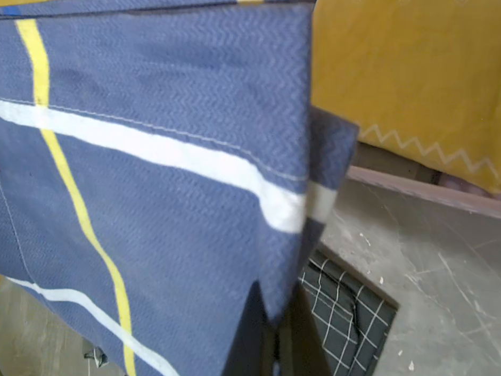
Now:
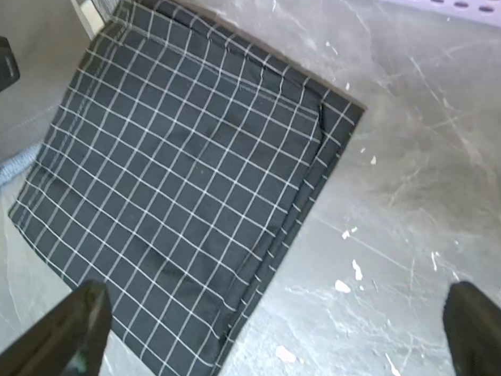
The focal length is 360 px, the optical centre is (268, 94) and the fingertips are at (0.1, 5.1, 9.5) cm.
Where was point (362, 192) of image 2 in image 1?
out of view
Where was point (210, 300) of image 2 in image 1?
out of view
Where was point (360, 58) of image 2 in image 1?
[390, 250]
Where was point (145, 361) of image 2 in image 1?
out of view
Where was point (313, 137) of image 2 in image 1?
[350, 337]
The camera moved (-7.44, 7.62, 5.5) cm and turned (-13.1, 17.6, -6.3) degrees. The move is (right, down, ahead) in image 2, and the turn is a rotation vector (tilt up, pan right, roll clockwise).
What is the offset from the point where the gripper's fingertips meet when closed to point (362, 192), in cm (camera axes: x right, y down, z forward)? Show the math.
Same point in image 1: out of view, so can't triangulate
Depth ≈ 24.1 cm
Right of the camera ≈ 6.3 cm
Down from the camera ≈ 6.1 cm
Offset = (right, down, depth) - fingertips = (6.3, 6.1, 24.1) - (0.1, 5.1, 9.5) = (6.2, 1.0, 14.6) cm
Between the fingers? no
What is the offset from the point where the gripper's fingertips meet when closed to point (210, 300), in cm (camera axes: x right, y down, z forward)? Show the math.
Same point in image 1: out of view, so can't triangulate
Depth ≈ 23.7 cm
Right of the camera ≈ -3.9 cm
Down from the camera ≈ 12.7 cm
Offset = (right, down, depth) - fingertips = (-3.9, 12.7, 23.7) - (0.1, 5.1, 9.5) = (-4.0, 7.6, 14.2) cm
Between the fingers? no
